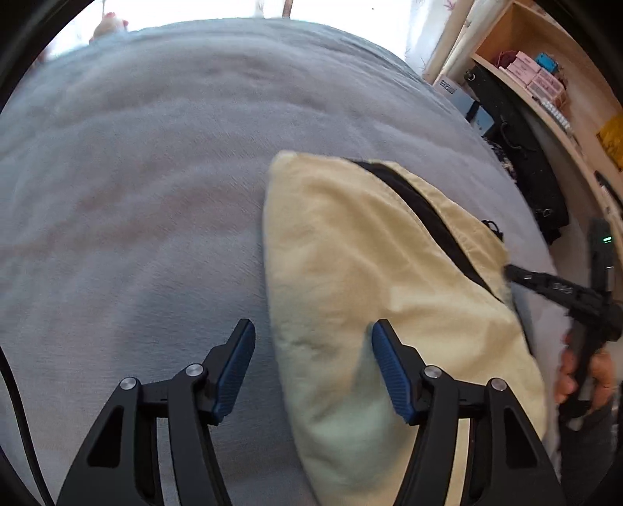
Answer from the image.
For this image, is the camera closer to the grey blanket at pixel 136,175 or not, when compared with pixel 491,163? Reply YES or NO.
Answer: YES.
